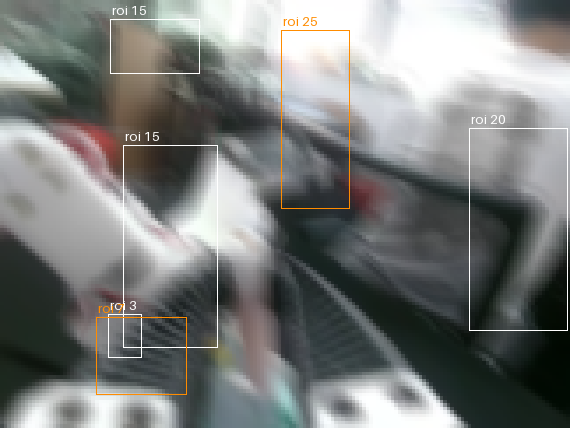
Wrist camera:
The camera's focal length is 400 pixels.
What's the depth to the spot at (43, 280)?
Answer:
0.421 m
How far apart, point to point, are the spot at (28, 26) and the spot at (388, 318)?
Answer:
2.466 m
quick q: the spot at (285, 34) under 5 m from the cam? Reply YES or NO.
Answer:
YES
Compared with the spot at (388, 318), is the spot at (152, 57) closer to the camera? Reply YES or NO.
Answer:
NO
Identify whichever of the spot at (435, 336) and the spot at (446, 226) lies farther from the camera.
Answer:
The spot at (446, 226)
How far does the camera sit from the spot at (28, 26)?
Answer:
2.137 m
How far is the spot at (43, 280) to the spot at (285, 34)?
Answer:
2.374 m
